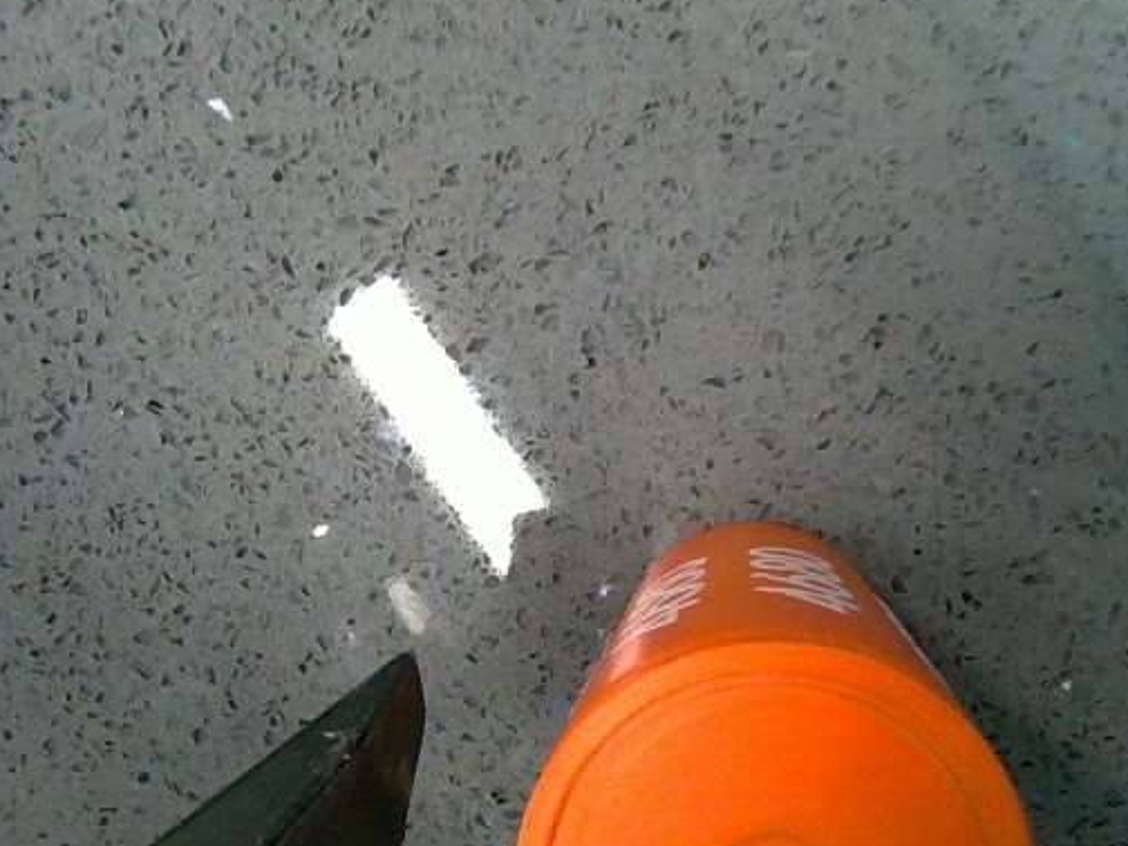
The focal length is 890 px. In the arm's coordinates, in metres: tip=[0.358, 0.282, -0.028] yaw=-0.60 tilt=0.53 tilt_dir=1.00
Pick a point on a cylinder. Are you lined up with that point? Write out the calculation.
Cylinder: pixel (775, 824)
Spot straight below the gripper: (767, 678)
Gap right in the image ≈ 0.000 m
Gap up in the image ≈ -0.006 m
Image right, in the arm's axes = (cos(yaw), sin(yaw)) = (cos(-0.60), sin(-0.60)) = (0.825, -0.565)
Image up, in the arm's axes = (-sin(yaw), cos(yaw)) = (0.565, 0.825)
Move = gap right × image right + gap up × image up = 0.000 × (0.825, -0.565) + (-0.006) × (0.565, 0.825) = (-0.003, -0.005) m
New position = tip + move = (0.358, 0.282) + (-0.003, -0.005) = (0.355, 0.277) m
Length of the move = √((-0.003)² + (-0.005)²) = 0.006 m
Lined up (within 0.02 m)? 0.006 < 0.02, so yes
